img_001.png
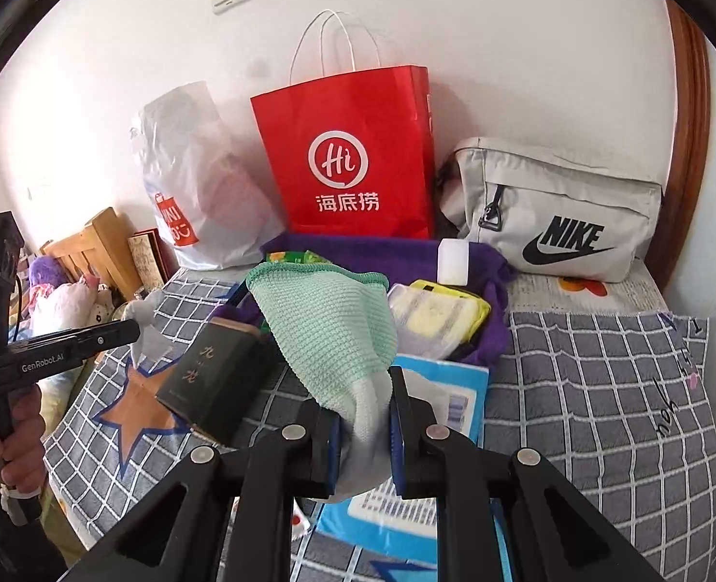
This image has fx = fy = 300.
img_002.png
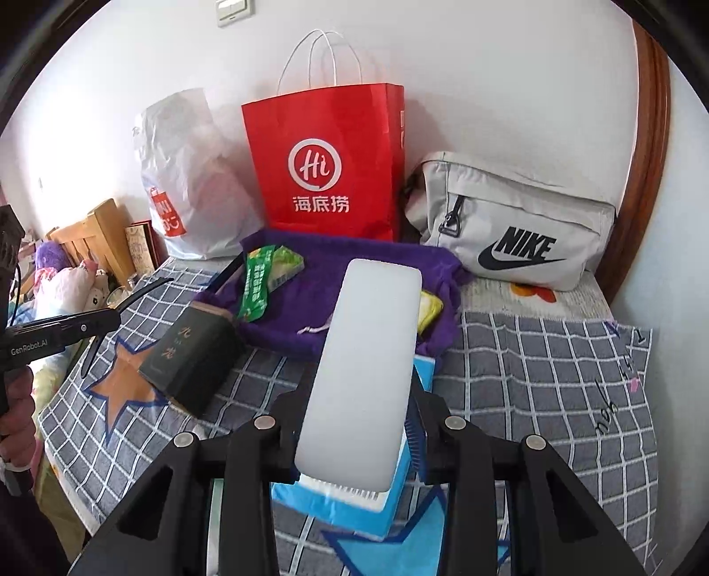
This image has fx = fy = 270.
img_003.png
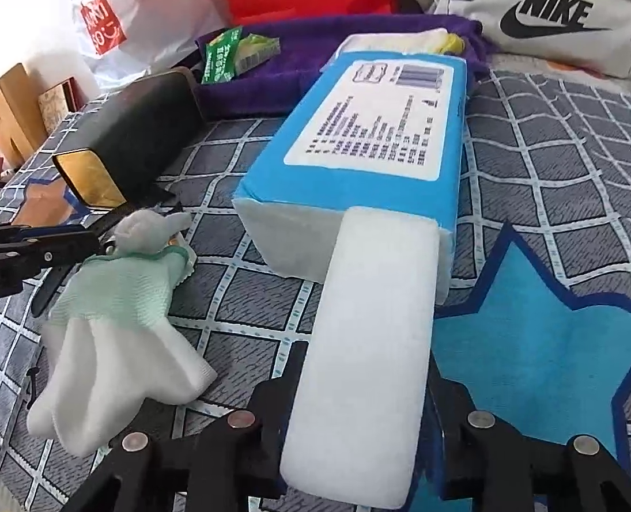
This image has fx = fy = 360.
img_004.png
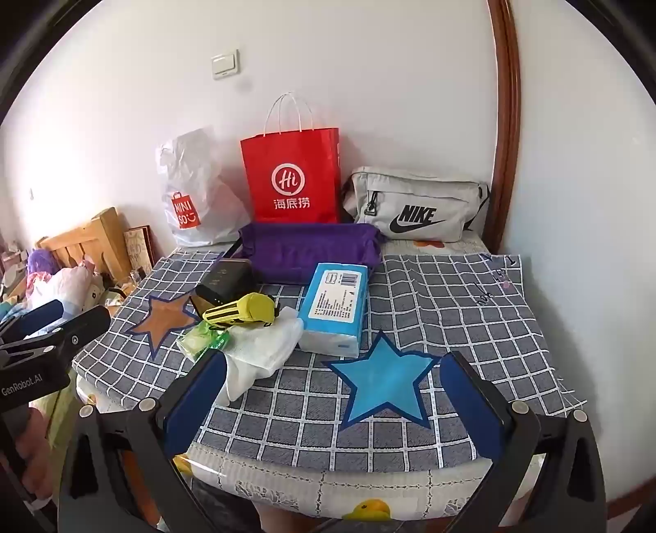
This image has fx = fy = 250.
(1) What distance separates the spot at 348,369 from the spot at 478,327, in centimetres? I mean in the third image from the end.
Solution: 28 centimeters.
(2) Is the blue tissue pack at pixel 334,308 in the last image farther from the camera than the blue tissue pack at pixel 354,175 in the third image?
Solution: Yes.
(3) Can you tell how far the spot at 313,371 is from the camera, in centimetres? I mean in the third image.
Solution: 8 centimeters.
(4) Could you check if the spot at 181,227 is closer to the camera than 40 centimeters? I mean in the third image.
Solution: Yes.
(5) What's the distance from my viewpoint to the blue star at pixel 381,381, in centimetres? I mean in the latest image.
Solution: 32 centimeters.
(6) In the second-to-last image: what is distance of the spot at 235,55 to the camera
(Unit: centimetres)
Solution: 35 centimeters.
